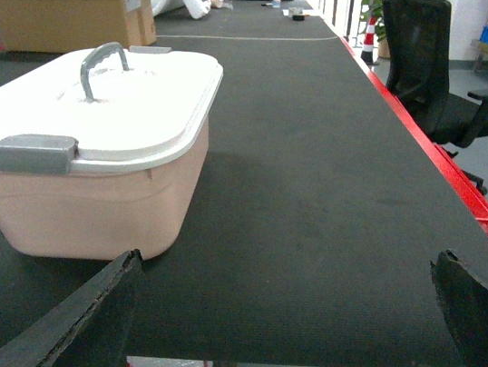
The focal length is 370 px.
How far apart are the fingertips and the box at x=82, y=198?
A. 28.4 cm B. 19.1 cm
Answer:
A.
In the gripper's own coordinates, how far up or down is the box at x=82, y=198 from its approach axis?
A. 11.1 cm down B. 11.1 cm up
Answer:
A.
